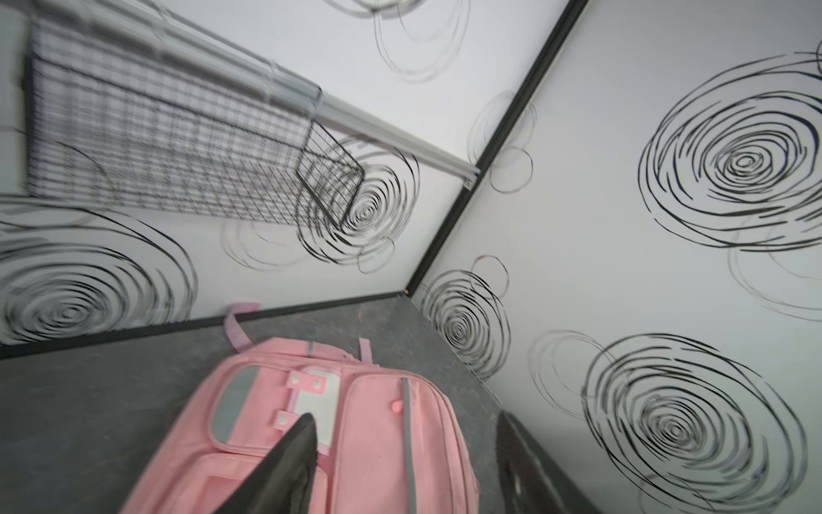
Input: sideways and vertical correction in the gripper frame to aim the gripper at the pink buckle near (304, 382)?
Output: 15.5 cm left, then 26.2 cm down.
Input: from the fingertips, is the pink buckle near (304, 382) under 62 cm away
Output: Yes.
